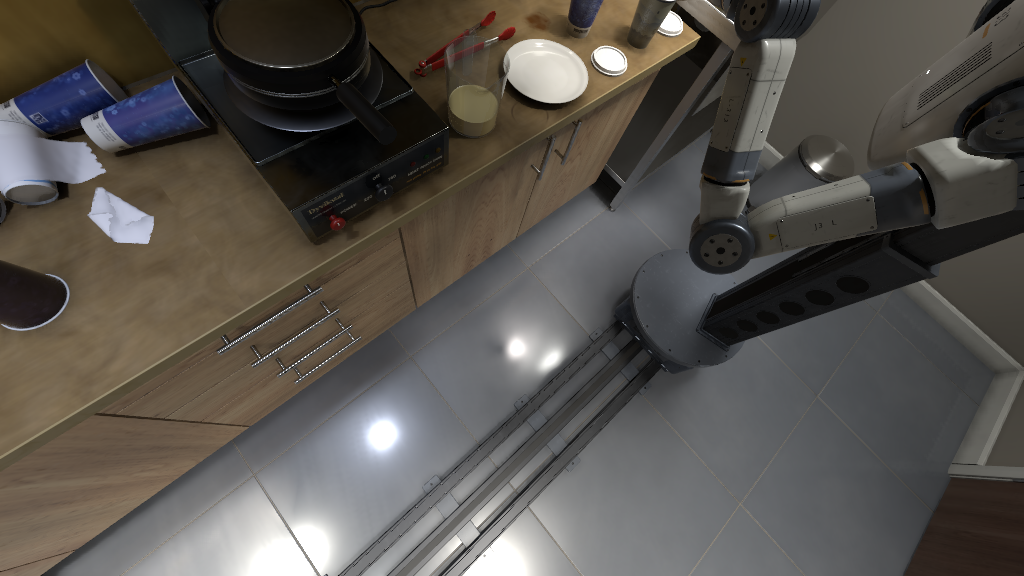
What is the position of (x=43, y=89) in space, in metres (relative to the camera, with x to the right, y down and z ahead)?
(-0.759, -0.322, 0.640)

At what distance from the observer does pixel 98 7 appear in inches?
25.22

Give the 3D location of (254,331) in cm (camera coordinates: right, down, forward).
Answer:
(-46.6, 7.9, 71.4)

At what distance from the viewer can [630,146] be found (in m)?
1.762

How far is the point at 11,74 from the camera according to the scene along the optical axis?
633mm

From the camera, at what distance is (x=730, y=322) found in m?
1.280

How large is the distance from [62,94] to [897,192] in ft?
4.144

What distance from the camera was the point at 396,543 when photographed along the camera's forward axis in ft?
4.142

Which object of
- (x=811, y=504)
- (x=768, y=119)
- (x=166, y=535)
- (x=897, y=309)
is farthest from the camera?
(x=897, y=309)

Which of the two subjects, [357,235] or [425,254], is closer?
[357,235]

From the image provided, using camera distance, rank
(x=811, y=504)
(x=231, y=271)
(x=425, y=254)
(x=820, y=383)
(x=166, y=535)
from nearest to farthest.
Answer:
1. (x=231, y=271)
2. (x=425, y=254)
3. (x=166, y=535)
4. (x=811, y=504)
5. (x=820, y=383)

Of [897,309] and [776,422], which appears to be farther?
[897,309]

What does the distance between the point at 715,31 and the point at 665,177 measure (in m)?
0.954

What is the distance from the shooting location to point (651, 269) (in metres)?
1.476

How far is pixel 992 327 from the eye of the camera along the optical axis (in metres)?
1.783

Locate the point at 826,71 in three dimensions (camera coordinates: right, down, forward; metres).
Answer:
(1.357, -0.934, 1.703)

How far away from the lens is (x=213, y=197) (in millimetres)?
694

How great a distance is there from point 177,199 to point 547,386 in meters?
1.189

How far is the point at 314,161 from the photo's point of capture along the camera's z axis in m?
0.623

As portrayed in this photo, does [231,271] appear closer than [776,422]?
Yes

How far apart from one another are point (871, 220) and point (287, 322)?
3.435 ft

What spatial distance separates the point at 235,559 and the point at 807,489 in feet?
6.582

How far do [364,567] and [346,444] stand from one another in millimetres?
366
